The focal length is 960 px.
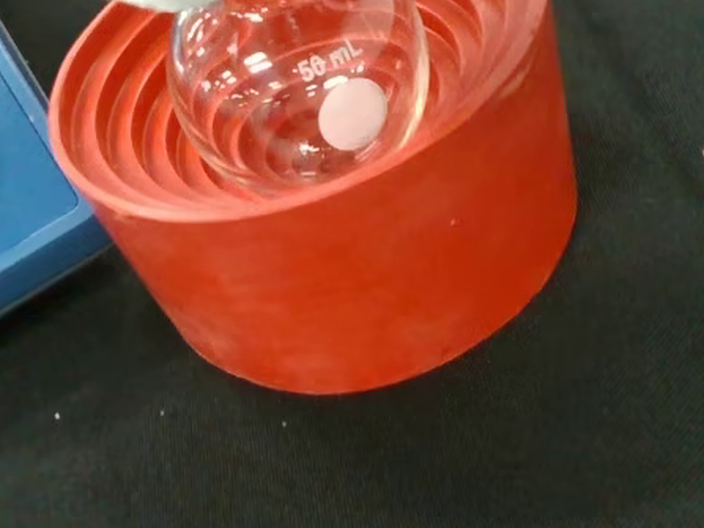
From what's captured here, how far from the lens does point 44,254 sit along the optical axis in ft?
0.649

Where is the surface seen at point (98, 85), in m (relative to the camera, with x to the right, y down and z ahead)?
(-0.050, -0.035, 0.190)

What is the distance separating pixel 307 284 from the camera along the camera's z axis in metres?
0.158

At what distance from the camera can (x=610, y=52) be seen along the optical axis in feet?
0.723

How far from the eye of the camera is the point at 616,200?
193 mm

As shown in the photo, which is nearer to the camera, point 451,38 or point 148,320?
point 451,38

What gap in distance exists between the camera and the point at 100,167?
0.174m

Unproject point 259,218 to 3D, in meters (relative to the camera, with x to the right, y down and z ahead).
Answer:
(-0.014, -0.007, 0.147)

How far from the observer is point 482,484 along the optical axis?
0.162 meters

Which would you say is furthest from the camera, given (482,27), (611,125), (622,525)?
(611,125)

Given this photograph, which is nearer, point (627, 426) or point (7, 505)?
point (627, 426)

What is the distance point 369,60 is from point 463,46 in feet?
0.084

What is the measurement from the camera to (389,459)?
0.558 feet

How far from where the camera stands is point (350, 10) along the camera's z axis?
16.5 centimetres

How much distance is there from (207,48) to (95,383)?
0.244 feet

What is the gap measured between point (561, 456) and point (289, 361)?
5.1 centimetres

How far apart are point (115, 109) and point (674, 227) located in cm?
11.1

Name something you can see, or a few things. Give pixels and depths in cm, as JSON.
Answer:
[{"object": "round-bottom flask", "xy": [301, 70], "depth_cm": 16.4}]
